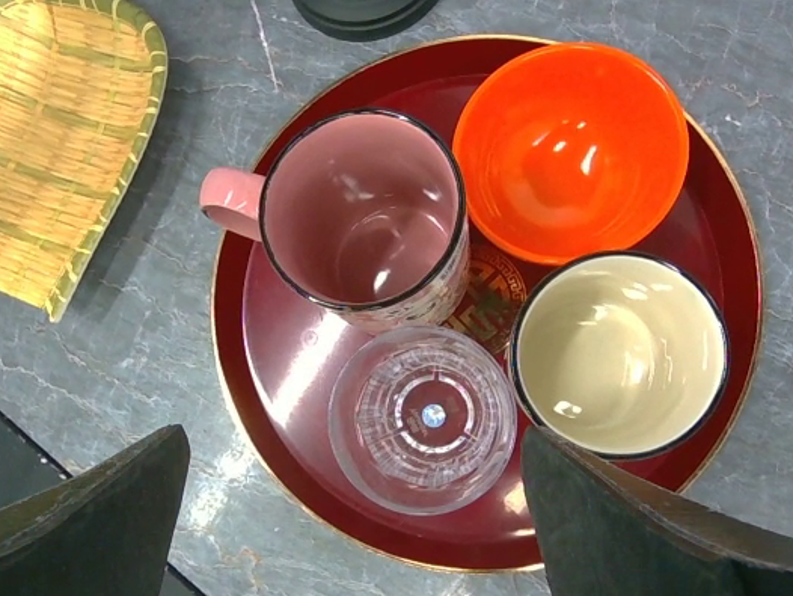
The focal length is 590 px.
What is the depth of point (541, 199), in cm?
31.6
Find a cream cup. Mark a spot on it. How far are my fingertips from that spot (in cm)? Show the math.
Where the fingertips would meet: at (353, 439), depth ≈ 14.9 cm
Cream cup: at (620, 341), depth ≈ 31.9 cm
Ahead = object depth - fingertip depth = 31.9 - 14.9 = 17.0 cm
Right of the fingertips ≈ 14.3 cm
Down from the fingertips ≈ -2.9 cm
Straight-line distance = sqrt(ahead^2 + right^2 + down^2) = sqrt(17.0^2 + 14.3^2 + (-2.9)^2) = 22.4 cm
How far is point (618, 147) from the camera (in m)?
0.300
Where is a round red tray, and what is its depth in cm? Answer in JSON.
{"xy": [284, 349], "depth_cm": 36.7}
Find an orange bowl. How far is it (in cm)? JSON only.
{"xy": [572, 136], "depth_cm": 30.9}
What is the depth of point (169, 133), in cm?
40.1
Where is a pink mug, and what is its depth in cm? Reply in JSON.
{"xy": [358, 213], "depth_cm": 33.1}
